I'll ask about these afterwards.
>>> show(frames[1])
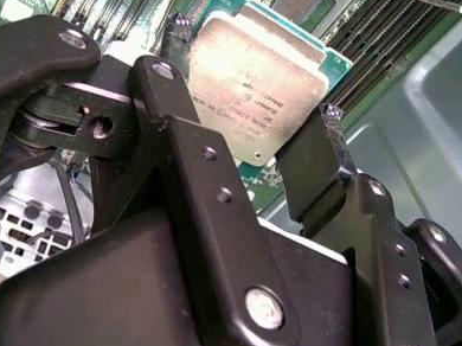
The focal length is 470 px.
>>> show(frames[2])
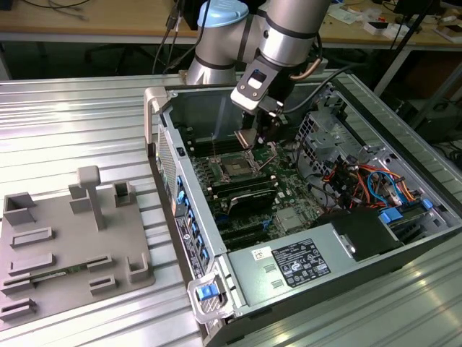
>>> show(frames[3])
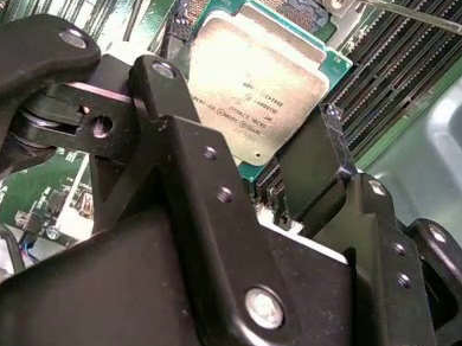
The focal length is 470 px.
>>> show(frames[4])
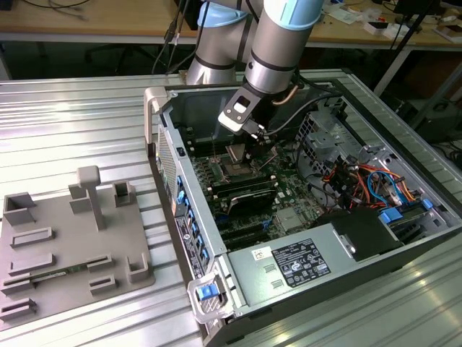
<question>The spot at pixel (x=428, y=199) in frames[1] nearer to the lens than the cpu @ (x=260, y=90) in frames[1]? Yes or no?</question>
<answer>no</answer>
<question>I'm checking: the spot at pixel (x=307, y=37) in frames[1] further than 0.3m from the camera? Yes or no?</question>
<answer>no</answer>
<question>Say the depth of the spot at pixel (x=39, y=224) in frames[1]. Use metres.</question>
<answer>0.319m</answer>
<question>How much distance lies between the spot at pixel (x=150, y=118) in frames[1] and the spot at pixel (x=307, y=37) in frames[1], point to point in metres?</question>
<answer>0.066m</answer>
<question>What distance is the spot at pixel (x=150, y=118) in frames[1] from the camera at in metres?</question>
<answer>0.100m</answer>
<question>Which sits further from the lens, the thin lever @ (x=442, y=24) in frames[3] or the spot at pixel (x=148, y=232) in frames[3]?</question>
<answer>the thin lever @ (x=442, y=24) in frames[3]</answer>
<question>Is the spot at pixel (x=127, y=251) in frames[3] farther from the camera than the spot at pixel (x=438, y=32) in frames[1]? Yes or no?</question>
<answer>no</answer>
